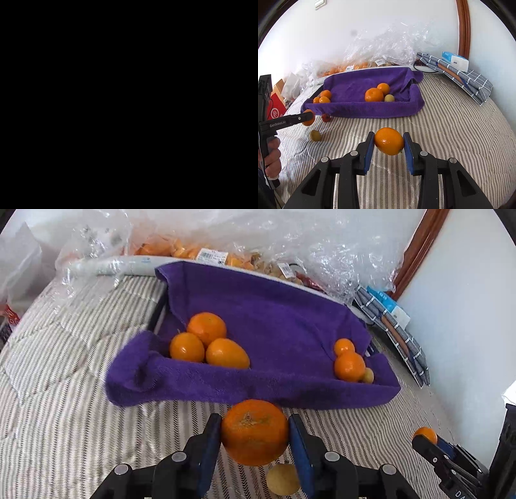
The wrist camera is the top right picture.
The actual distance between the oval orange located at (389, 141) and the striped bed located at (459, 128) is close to 16 cm.
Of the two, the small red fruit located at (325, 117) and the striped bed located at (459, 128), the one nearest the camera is the striped bed.
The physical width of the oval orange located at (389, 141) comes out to 4 cm.
